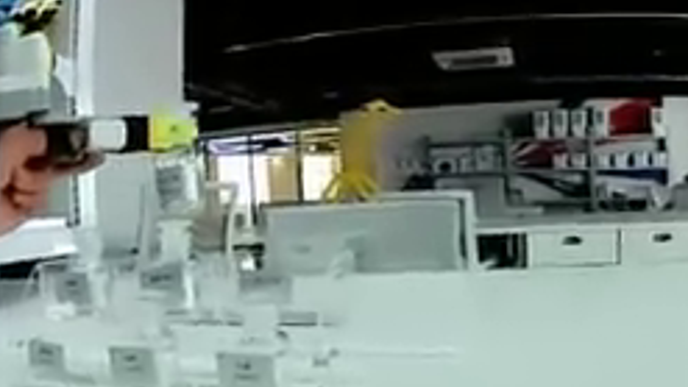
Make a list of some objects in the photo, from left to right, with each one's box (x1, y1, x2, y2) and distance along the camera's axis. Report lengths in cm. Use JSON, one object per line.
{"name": "white office chair", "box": [265, 192, 476, 276], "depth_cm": 133.3}
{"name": "white cabinet", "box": [526, 226, 621, 267], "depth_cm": 240.2}

